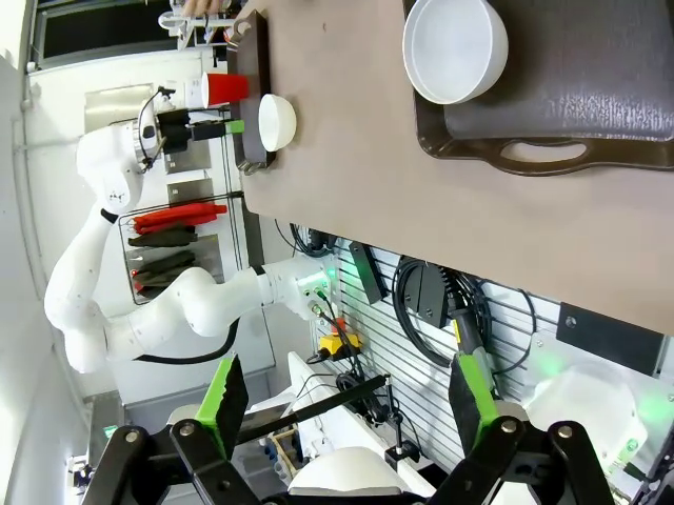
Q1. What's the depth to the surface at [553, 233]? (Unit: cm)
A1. approx. 29.7 cm

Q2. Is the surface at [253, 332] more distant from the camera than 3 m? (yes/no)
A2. yes

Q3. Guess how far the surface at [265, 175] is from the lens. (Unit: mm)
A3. approx. 925 mm

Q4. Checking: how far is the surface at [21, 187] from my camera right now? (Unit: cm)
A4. approx. 268.7 cm

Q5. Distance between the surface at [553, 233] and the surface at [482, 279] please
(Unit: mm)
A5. approx. 281 mm

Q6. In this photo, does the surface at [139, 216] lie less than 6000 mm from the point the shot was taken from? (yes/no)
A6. yes

